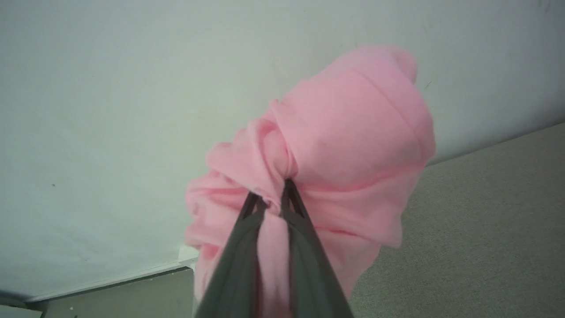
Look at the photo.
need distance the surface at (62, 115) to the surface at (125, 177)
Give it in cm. ~18.0 centimetres
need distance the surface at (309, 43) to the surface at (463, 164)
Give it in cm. ~38.0 centimetres
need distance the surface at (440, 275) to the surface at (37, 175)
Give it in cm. ~81.6 centimetres
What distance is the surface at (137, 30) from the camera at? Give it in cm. 28.5 centimetres or so.
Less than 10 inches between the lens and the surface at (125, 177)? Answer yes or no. no
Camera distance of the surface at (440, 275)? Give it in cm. That's 29.5 centimetres.
